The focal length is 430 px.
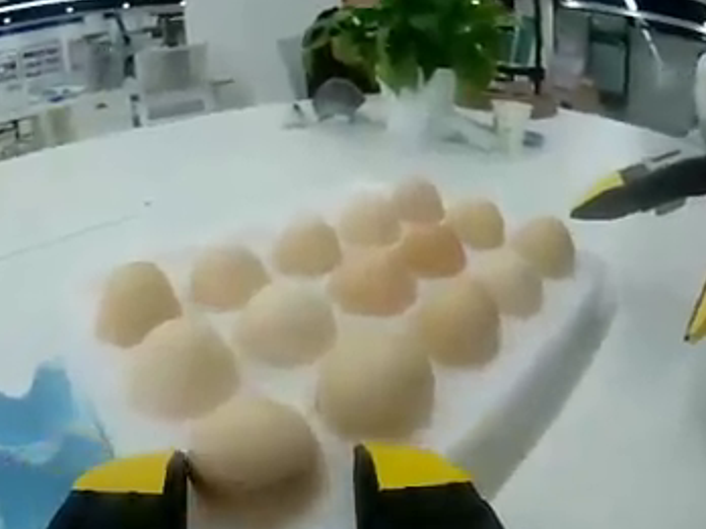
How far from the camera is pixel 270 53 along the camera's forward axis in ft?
9.700

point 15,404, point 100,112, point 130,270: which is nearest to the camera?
point 15,404

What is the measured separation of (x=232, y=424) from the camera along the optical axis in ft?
0.386

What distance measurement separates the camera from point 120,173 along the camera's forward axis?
1.777 feet

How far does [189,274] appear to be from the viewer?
0.205 m

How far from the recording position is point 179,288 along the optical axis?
199mm

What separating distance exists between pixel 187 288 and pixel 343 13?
69.8cm

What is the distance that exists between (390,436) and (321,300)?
0.253 ft

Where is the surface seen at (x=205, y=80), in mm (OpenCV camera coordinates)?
(-1022, -1349, 2785)

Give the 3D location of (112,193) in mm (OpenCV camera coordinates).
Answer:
(-288, -87, 457)

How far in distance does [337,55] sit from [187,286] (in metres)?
0.707

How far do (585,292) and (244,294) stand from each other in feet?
0.634

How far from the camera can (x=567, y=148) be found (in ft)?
2.533

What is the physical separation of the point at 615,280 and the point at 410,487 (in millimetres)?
306

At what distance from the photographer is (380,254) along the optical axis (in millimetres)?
217

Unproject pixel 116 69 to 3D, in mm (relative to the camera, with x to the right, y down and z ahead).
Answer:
(-1736, -1505, 2670)

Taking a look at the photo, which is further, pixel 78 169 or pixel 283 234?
pixel 78 169

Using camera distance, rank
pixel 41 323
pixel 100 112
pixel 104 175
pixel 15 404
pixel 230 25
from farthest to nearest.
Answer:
pixel 230 25
pixel 100 112
pixel 104 175
pixel 41 323
pixel 15 404

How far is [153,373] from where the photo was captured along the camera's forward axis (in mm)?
143

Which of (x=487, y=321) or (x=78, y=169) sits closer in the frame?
(x=487, y=321)

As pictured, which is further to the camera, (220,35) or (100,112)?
(220,35)

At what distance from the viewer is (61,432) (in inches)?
4.76

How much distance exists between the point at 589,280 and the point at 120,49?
350.8 centimetres
